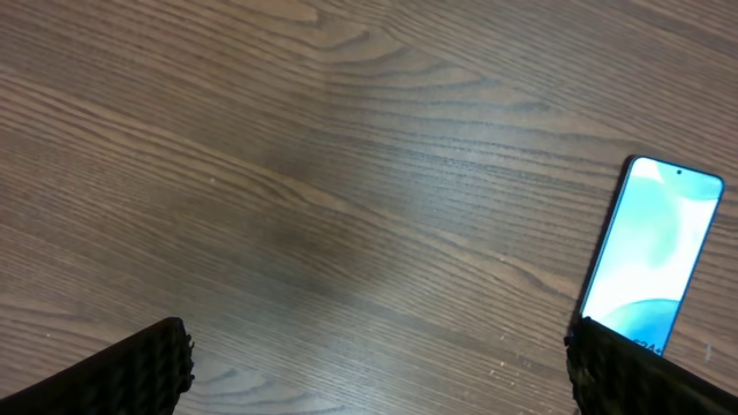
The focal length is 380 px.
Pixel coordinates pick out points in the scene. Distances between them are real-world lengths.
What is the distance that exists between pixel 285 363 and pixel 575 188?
0.886ft

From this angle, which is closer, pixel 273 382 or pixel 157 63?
pixel 157 63

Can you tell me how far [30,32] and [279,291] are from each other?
264 mm

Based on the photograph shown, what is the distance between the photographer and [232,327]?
300 millimetres

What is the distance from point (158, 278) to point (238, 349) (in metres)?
0.085

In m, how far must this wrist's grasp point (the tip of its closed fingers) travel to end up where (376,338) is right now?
0.219

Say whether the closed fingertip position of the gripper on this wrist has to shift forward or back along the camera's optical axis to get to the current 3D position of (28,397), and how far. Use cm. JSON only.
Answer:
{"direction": "back", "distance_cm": 3.7}

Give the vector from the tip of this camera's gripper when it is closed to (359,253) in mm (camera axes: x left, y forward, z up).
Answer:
(7, 199, -1)

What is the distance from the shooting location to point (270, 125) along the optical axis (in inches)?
11.11

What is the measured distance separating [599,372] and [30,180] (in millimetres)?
375

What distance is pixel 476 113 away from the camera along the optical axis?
0.284 m

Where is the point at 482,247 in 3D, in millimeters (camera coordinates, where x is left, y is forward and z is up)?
(-89, 295, -31)

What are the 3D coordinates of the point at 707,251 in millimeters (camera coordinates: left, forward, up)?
(-271, 298, -35)

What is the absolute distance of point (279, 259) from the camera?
29.4 centimetres

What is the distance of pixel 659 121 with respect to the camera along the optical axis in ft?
0.940

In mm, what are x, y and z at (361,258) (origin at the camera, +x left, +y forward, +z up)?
(7, 295, -40)

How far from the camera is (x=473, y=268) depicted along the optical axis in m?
0.297

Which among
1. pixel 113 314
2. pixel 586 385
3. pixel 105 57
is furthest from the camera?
pixel 113 314

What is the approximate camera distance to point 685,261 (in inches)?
11.38

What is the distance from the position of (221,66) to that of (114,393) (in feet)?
0.843

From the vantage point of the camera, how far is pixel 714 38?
0.921 feet

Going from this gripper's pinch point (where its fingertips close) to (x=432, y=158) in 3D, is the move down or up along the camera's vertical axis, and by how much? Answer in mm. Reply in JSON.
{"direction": "up", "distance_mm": 72}

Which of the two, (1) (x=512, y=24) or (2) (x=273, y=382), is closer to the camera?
(1) (x=512, y=24)

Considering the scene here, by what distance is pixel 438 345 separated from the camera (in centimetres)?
30.4

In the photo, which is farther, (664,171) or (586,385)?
(664,171)

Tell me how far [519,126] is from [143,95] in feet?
0.933

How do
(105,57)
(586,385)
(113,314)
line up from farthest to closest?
(113,314)
(105,57)
(586,385)
